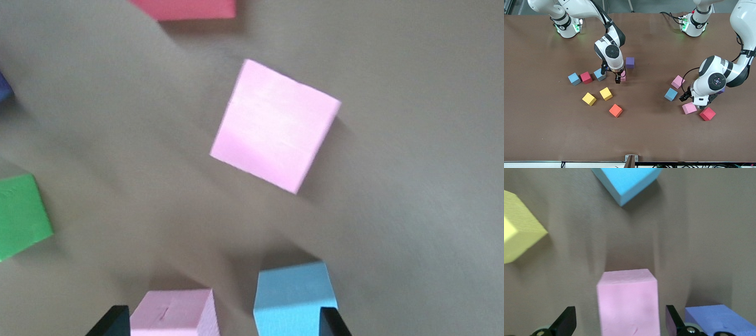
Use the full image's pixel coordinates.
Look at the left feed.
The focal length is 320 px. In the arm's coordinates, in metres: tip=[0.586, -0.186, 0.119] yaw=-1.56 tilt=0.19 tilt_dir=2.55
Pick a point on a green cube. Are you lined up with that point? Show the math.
Green cube: pixel (9, 218)
Going straight down, the gripper lands at: (247, 240)
Gap right in the picture ~ -0.191 m
Gap up in the picture ~ 0.029 m
Picture right, in the arm's axes = (cos(yaw), sin(yaw)) = (cos(-1.56), sin(-1.56)) = (0.011, -1.000)
Picture up, in the arm's axes = (-sin(yaw), cos(yaw)) = (1.000, 0.011)
Move = gap right * picture right + gap up * picture up = -0.191 * (0.011, -1.000) + 0.029 * (1.000, 0.011) = (0.027, 0.191) m
Goal = tip + move = (0.586, -0.186) + (0.027, 0.191) = (0.613, 0.005) m
Length of the move = sqrt(0.027**2 + 0.191**2) = 0.193 m
Lined up (within 0.02 m)? 0.193 >= 0.02, so no
